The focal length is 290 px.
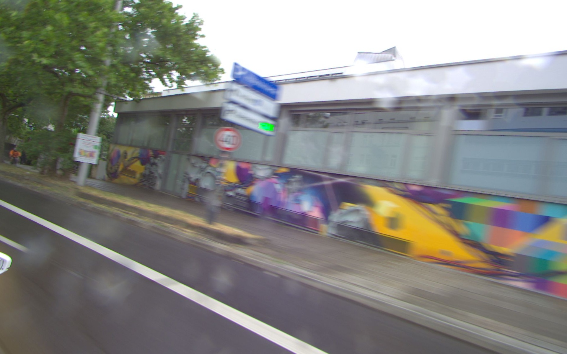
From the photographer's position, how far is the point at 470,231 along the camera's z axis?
25.6 feet

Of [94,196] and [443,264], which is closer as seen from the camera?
[443,264]

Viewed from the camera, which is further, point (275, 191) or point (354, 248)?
point (275, 191)

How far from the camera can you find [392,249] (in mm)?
9081

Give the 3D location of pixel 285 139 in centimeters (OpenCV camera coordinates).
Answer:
(3, -192, 1268)

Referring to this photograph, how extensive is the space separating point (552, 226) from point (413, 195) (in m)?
3.15

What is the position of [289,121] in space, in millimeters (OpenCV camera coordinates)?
(207, -2645, 12667)

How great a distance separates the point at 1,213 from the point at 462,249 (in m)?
11.6

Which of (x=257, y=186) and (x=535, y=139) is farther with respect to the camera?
(x=257, y=186)

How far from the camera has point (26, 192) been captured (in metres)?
11.1

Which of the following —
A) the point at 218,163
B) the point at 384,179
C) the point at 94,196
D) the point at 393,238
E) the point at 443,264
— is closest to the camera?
the point at 443,264

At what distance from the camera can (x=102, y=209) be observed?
894cm

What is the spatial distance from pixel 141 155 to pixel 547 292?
72.7 feet

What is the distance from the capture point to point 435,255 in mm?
8242

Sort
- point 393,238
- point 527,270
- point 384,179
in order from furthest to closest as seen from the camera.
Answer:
point 384,179
point 393,238
point 527,270

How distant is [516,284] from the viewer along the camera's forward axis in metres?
7.08

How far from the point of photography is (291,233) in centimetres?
982

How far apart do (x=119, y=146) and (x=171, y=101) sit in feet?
27.3

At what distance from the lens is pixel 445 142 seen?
851 centimetres

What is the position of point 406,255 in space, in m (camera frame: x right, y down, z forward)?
(3.64, 2.03, 8.73)

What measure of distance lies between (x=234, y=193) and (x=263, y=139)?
2.84 metres

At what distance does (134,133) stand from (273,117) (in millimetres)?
18572

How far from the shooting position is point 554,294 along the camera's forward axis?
6.64 meters
